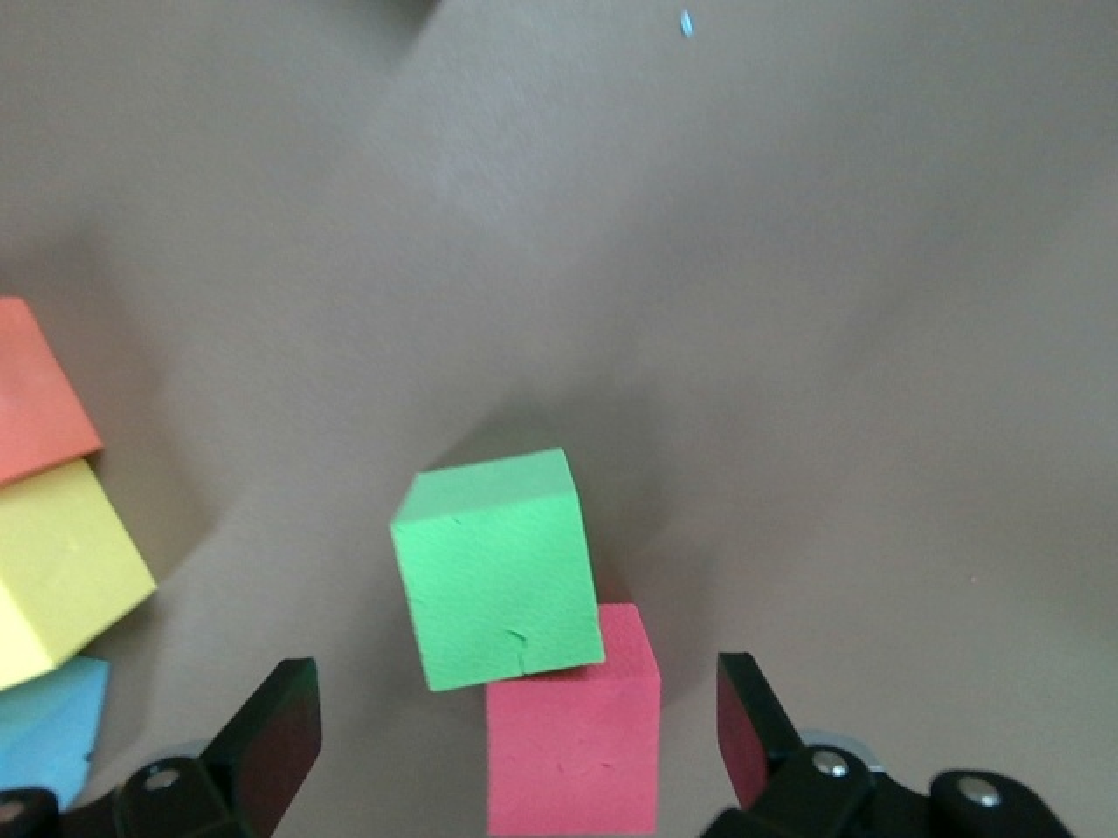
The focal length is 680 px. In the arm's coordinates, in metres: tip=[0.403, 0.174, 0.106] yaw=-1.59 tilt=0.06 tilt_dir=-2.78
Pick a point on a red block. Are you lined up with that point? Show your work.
Red block: at (48, 432)
Spot straight below the gripper: (523, 581)
Offset right in the picture ≈ -0.170 m
Offset up in the picture ≈ 0.044 m
Picture right, in the arm's axes = (cos(yaw), sin(yaw)) = (cos(-1.59), sin(-1.59)) = (-0.019, -1.000)
Picture up, in the arm's axes = (-sin(yaw), cos(yaw)) = (1.000, -0.019)
Move = offset right × picture right + offset up × picture up = -0.170 × (-0.019, -1.000) + 0.044 × (1.000, -0.019) = (0.047, 0.169) m
Target = tip + move = (0.403, 0.174) + (0.047, 0.169) = (0.450, 0.343) m
Distance to move = √(0.047² + 0.169²) = 0.175 m
Lined up (within 0.02 m)? 0.175 ≥ 0.02, so no
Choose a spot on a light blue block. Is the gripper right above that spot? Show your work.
Light blue block: at (48, 714)
Spot straight below the gripper: (523, 581)
Offset right in the picture ≈ -0.177 m
Offset up in the picture ≈ -0.060 m
Picture right, in the arm's axes = (cos(yaw), sin(yaw)) = (cos(-1.59), sin(-1.59)) = (-0.019, -1.000)
Picture up, in the arm's axes = (-sin(yaw), cos(yaw)) = (1.000, -0.019)
Move = offset right × picture right + offset up × picture up = -0.177 × (-0.019, -1.000) + (-0.060) × (1.000, -0.019) = (-0.057, 0.178) m
Target = tip + move = (0.403, 0.174) + (-0.057, 0.178) = (0.346, 0.352) m
Distance to move = √((-0.057)² + 0.178²) = 0.187 m
Lined up (within 0.02 m)? 0.187 ≥ 0.02, so no
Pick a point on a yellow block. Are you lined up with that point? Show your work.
Yellow block: at (75, 575)
Spot straight below the gripper: (523, 581)
Offset right in the picture ≈ -0.161 m
Offset up in the picture ≈ -0.006 m
Picture right, in the arm's axes = (cos(yaw), sin(yaw)) = (cos(-1.59), sin(-1.59)) = (-0.019, -1.000)
Picture up, in the arm's axes = (-sin(yaw), cos(yaw)) = (1.000, -0.019)
Move = offset right × picture right + offset up × picture up = -0.161 × (-0.019, -1.000) + (-0.006) × (1.000, -0.019) = (-0.003, 0.161) m
Target = tip + move = (0.403, 0.174) + (-0.003, 0.161) = (0.400, 0.335) m
Distance to move = √((-0.003)² + 0.161²) = 0.161 m
Lined up (within 0.02 m)? 0.161 ≥ 0.02, so no
